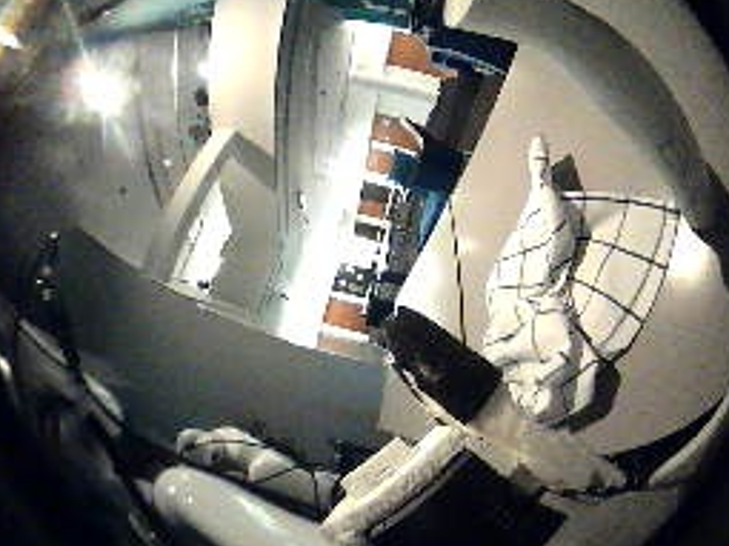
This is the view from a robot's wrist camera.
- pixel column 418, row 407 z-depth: 602 millimeters.
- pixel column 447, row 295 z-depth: 648 millimeters.
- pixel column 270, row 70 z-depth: 2041 millimeters.
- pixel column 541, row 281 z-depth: 231 millimeters.
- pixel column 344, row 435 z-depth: 1982 millimeters.
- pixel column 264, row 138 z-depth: 2809 millimeters.
